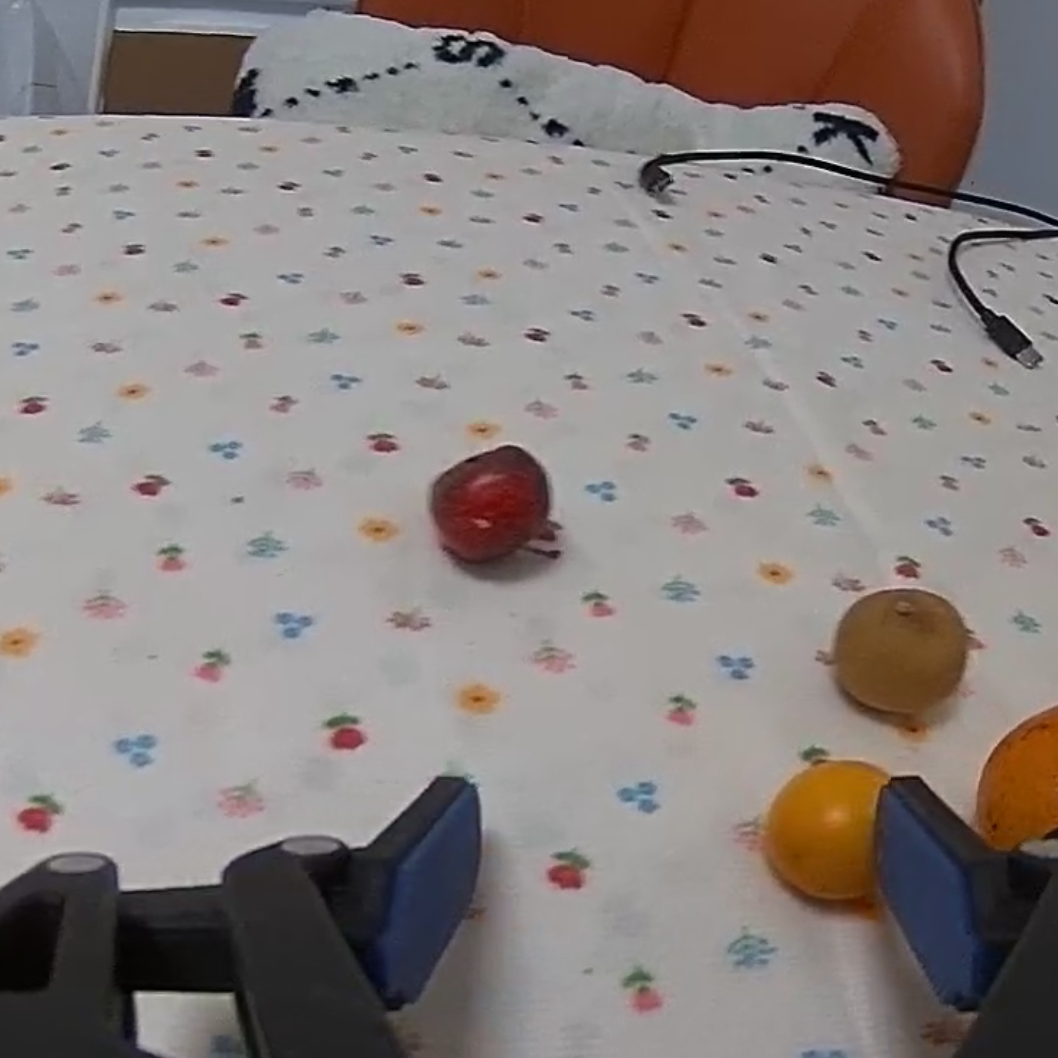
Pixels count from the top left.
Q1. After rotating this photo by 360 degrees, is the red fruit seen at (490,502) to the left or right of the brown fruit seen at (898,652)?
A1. left

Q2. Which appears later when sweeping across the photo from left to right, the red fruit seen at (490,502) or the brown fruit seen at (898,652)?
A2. the brown fruit

